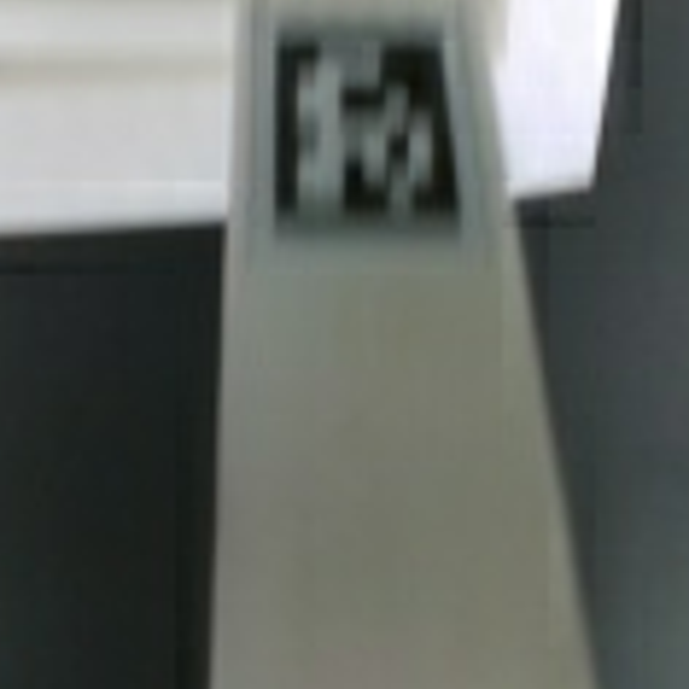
How far is the surface at (388,2) from where the picture was taken? Measure in inches. Roughly is fine. Tell me briefly.
Answer:
Roughly 4 inches.
The surface at (189,376) and the surface at (277,452): which is further from the camera? Tell me briefly.
Answer:
The surface at (189,376).
How far off is the surface at (341,411) from whoever took this picture? Measure in inches. Roughly is fine. Tell me briefly.
Answer:
Its depth is about 3 inches.
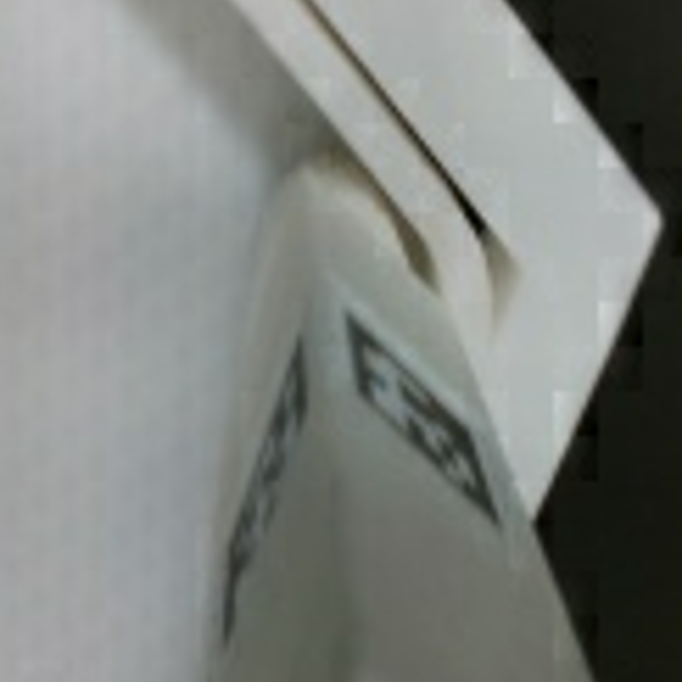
How far is the surface at (153,148) from where the picture was taken? Measure in inches. Roughly is fine. Tell me briefly.
Answer:
Roughly 8 inches.
The surface at (271,483) and the surface at (617,517): which is further from the camera? Tell me briefly.
Answer:
The surface at (617,517).
How far off is the surface at (81,293) from whoever took this picture? Measure in inches. Roughly is fine. Tell me briefly.
Answer:
Its depth is about 8 inches.
